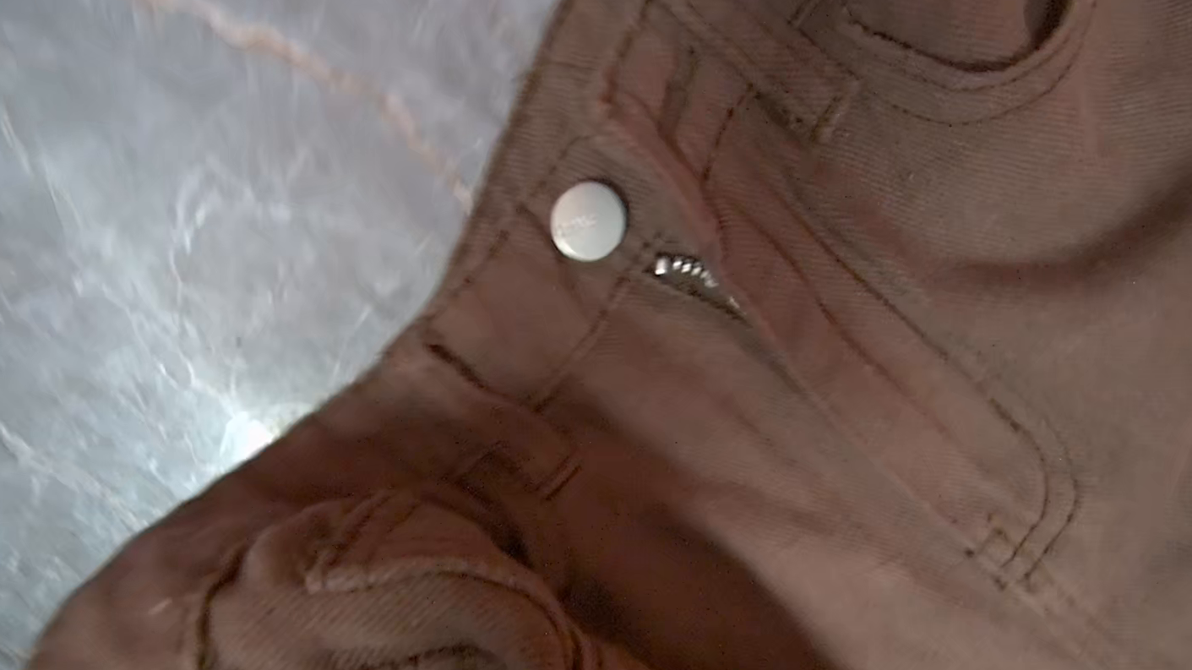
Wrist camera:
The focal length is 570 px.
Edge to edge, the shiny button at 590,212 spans 1.8 cm.
